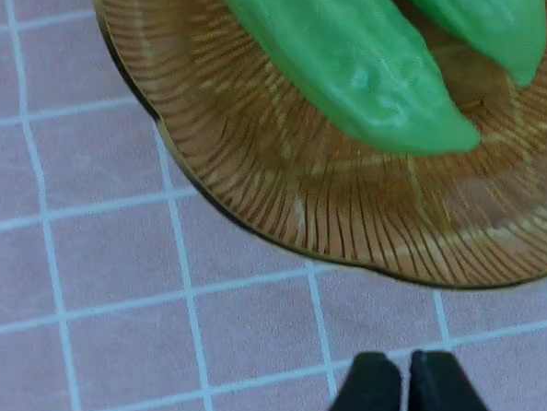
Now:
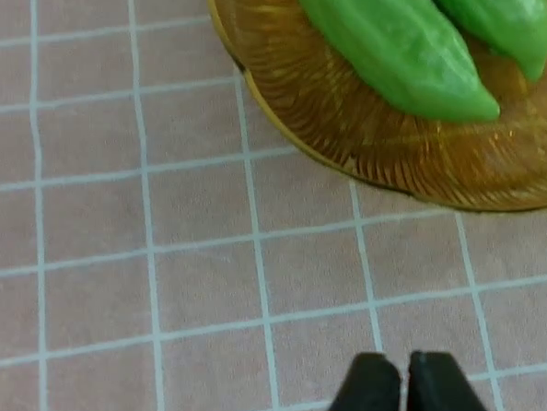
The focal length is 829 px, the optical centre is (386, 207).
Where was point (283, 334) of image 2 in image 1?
[226, 407]
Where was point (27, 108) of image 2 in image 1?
out of view
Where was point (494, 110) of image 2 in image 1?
[471, 140]
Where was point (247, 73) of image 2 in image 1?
[157, 119]
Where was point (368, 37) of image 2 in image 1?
[310, 59]
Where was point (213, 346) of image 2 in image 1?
out of view
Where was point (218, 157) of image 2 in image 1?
[136, 195]
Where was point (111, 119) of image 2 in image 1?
out of view
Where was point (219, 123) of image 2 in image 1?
[134, 149]
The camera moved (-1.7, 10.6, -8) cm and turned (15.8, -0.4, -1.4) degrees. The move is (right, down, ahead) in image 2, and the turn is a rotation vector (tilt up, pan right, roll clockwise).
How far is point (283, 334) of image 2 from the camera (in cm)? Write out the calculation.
Same point in image 1: (226, 407)
Lens distortion: small
Without the rotation = (226, 407) rotated by (-15.8, 0.4, 1.4) degrees = (206, 668)
Parallax in y = 668 - 334 = 334 px
Pixels from centre = 668 - 207 = 461 px
Depth = (focal length × move down - pixels from centre × move ahead) / parallax = (829 × 10.6 - 461 × (-8)) / 334 = (8787.4 - (-3688)) / 334 = 12475.4 / 334 = 37.4 cm
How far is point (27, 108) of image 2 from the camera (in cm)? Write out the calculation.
Same point in image 1: out of view, so can't triangulate
Estimated depth ≈ 39.7 cm
